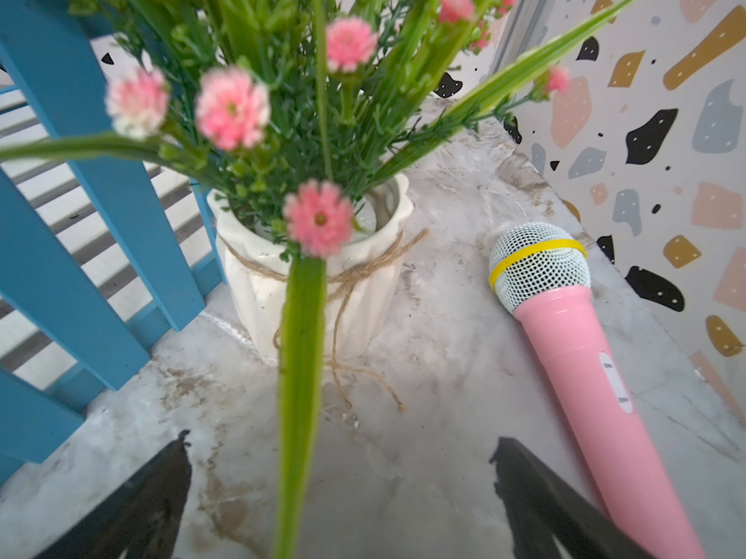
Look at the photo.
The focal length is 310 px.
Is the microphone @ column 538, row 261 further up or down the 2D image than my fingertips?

up

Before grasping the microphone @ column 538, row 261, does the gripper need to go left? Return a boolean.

false

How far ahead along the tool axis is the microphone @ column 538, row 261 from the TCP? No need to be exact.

9 cm

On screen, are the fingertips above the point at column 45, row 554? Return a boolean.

true

